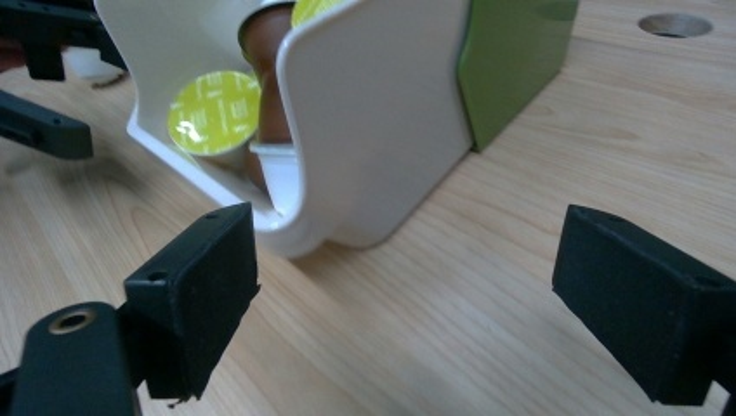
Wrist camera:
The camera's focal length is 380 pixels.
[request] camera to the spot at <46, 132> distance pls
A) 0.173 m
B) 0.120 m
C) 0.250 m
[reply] A
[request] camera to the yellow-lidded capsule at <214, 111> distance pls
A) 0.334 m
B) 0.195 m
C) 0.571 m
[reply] B
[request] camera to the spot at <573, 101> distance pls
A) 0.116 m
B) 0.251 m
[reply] B
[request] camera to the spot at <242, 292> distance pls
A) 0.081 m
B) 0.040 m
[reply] A
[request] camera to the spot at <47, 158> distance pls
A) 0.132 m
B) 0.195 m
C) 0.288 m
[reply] C
